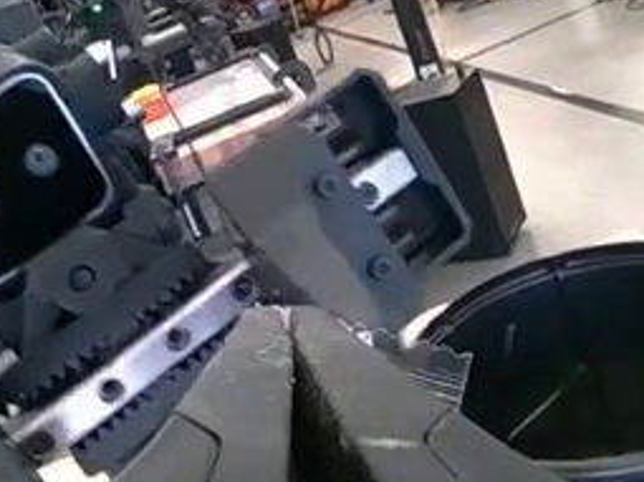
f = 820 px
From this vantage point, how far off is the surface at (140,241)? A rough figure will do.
Approximately 19cm.
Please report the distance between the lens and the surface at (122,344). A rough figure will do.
Approximately 18cm.
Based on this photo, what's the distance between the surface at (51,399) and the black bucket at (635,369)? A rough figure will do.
Approximately 39cm.
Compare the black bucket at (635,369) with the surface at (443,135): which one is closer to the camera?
The black bucket at (635,369).
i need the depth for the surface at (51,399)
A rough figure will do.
Approximately 18cm.
